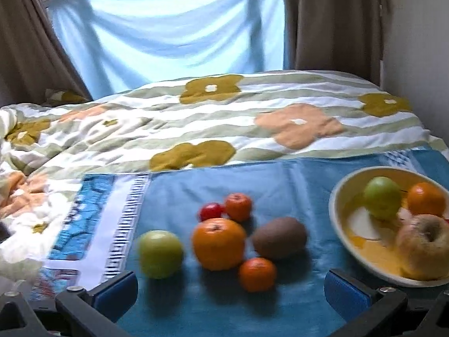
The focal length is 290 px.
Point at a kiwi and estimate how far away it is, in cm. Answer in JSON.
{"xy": [279, 238], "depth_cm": 31.6}
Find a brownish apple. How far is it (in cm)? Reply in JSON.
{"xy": [427, 245], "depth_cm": 24.3}
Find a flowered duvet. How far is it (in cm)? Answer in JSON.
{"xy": [236, 120], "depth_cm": 97.1}
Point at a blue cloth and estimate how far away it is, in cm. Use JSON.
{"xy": [197, 311], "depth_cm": 29.2}
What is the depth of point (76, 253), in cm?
36.2
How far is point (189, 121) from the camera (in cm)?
102.3
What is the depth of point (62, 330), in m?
0.084
